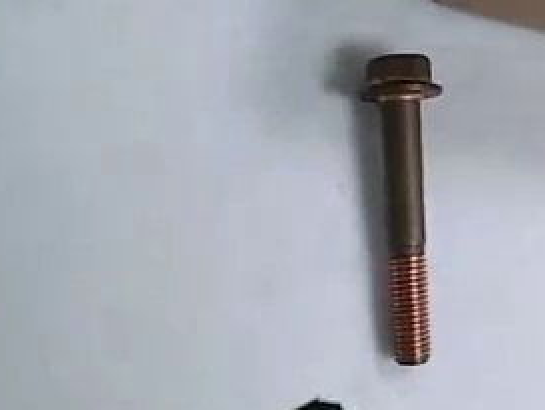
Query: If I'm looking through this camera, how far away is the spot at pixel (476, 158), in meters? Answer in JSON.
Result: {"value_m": 0.237}
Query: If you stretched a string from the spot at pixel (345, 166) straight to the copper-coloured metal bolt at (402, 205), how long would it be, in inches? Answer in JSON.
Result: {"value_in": 0.8}
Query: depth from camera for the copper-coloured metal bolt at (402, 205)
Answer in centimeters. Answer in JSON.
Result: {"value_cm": 22.5}
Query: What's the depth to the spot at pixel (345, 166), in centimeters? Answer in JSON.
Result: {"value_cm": 23.6}
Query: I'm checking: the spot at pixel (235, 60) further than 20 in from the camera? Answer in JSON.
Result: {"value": false}
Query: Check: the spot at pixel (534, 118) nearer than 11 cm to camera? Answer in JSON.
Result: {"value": false}
